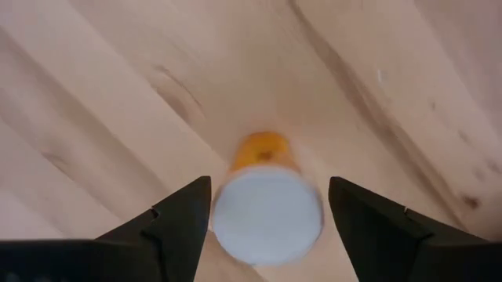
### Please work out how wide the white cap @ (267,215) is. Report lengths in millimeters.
42 mm wide.

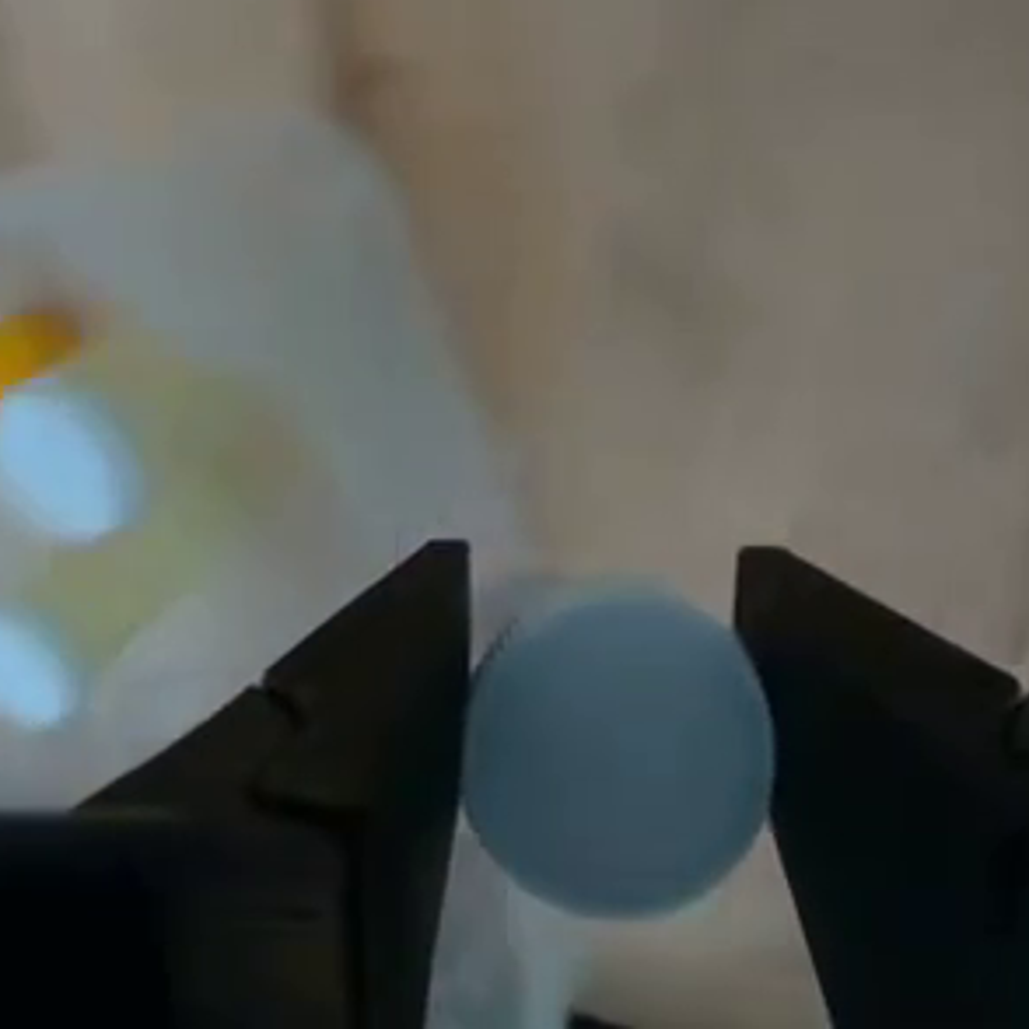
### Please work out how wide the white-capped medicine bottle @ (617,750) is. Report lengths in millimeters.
25 mm wide.

